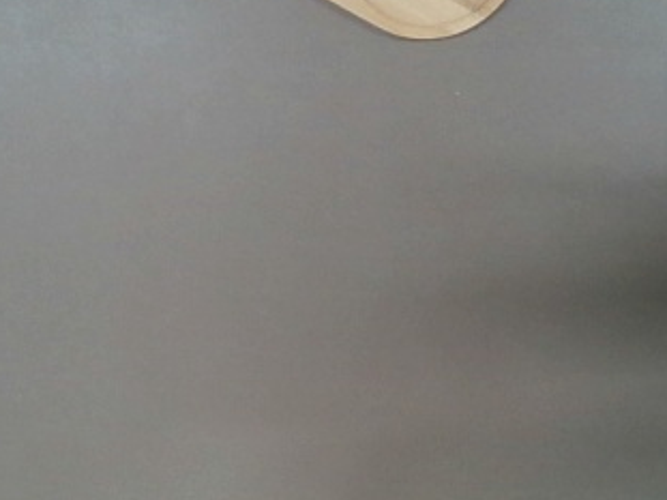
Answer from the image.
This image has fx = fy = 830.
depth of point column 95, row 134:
61.5 centimeters
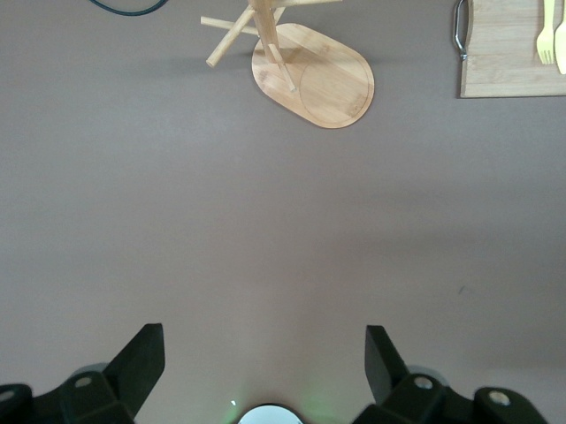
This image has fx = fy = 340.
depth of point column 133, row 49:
59.6 centimeters
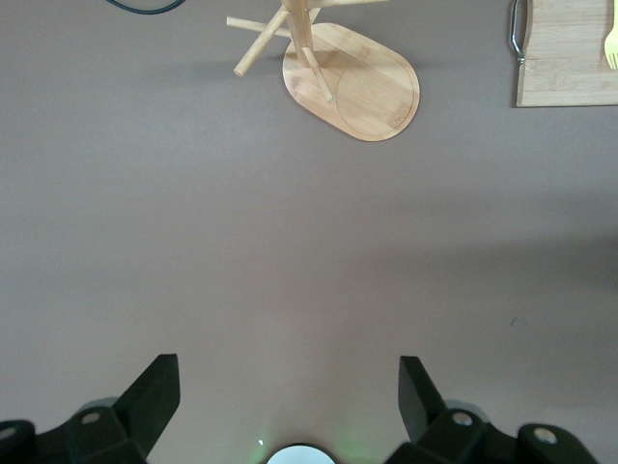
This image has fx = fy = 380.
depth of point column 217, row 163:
61.4 centimeters
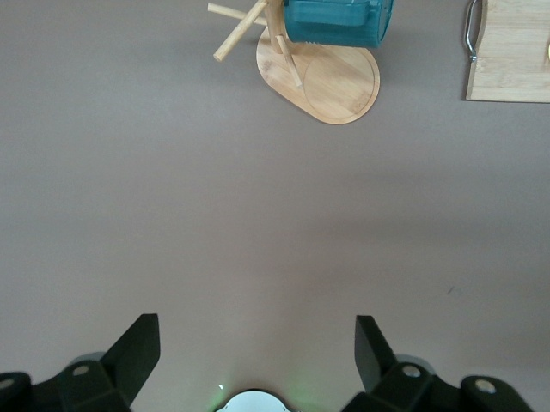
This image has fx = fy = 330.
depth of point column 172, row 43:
56.3 centimeters
